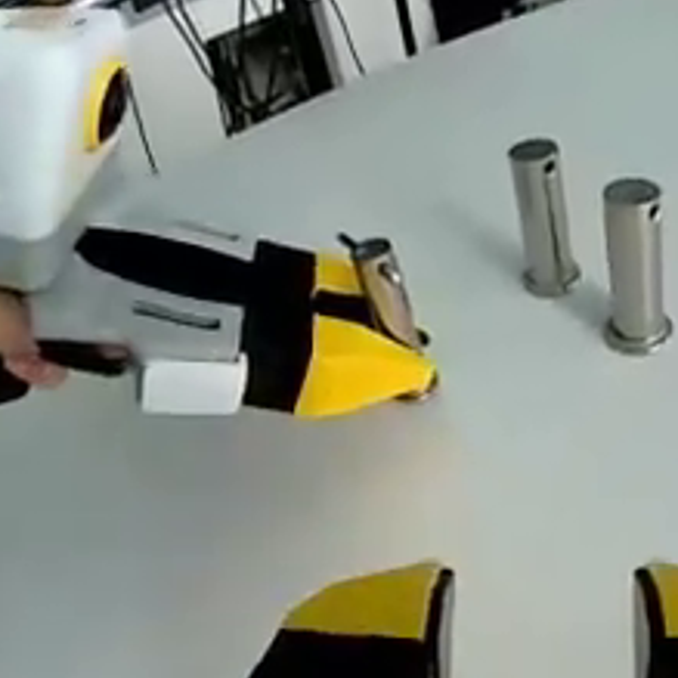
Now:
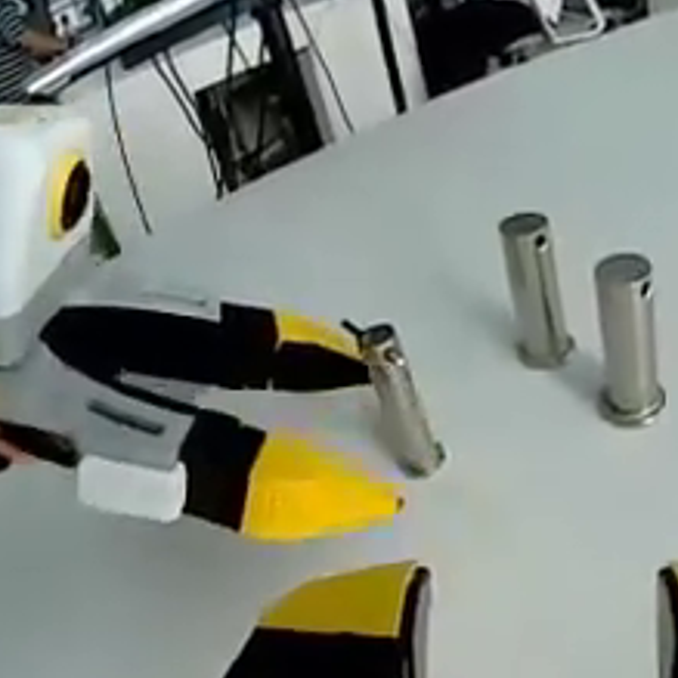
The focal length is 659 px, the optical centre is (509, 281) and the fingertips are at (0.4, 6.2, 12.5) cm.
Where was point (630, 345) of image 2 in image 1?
[636, 271]
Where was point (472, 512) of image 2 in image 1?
[474, 440]
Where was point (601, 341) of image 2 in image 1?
[607, 268]
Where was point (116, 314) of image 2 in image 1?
[139, 237]
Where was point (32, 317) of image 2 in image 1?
[62, 238]
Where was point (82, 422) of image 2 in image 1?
[135, 326]
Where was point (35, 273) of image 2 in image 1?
[69, 188]
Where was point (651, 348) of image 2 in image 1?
[657, 275]
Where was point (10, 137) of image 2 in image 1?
[44, 42]
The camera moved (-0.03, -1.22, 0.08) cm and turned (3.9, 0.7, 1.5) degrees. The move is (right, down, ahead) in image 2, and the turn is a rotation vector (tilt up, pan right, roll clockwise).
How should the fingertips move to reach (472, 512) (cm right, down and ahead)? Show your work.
Match in image 1: (474, 440)
Lens distortion: too large to triangulate
Depth by eye ~ 22.1 cm
Right of the camera ~ -1.3 cm
Down from the camera ~ 8.1 cm
Offset = (right, down, depth) - fingertips = (-1.3, 8.1, 22.1) - (0.4, 6.2, 12.5) = (-1.7, 1.9, 9.6) cm
Between the fingers? no
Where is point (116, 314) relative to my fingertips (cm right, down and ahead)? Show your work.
Match in image 1: (139, 237)
Lens distortion: too large to triangulate
Depth by eye ~ 19.7 cm
Right of the camera ~ -13.5 cm
Down from the camera ~ 1.1 cm
Offset = (right, down, depth) - fingertips = (-13.5, 1.1, 19.7) - (0.4, 6.2, 12.5) = (-13.9, -5.1, 7.2) cm
Between the fingers? no
